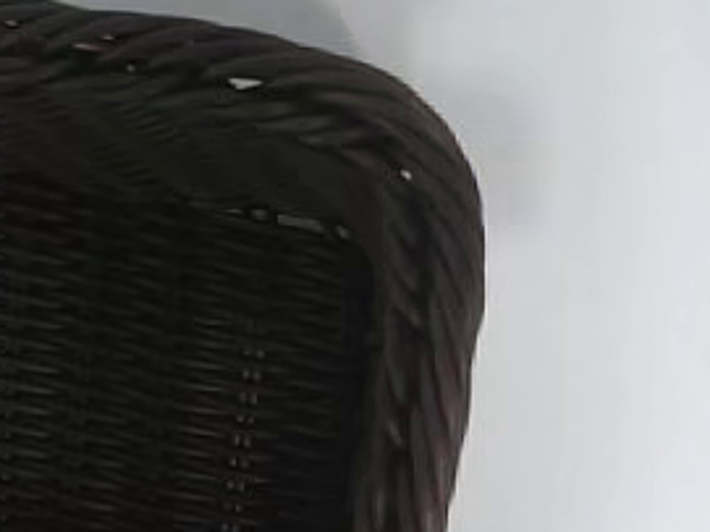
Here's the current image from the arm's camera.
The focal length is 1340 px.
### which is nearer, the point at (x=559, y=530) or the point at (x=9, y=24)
point at (x=9, y=24)

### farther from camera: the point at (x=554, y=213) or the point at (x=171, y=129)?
point at (x=554, y=213)

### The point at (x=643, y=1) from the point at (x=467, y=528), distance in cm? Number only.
12.3

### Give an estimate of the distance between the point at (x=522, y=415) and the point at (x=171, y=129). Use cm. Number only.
10.9

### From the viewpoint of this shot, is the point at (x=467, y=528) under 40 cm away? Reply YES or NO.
YES

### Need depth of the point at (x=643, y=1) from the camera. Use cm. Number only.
31.0

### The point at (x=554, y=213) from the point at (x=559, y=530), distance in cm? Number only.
7.1

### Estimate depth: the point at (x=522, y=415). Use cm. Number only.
30.9

